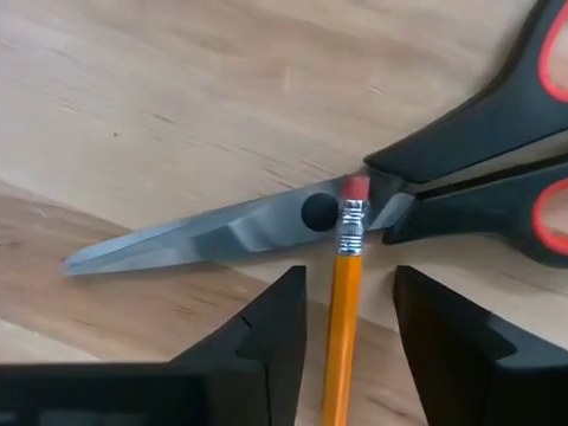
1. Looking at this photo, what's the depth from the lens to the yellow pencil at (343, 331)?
0.10m
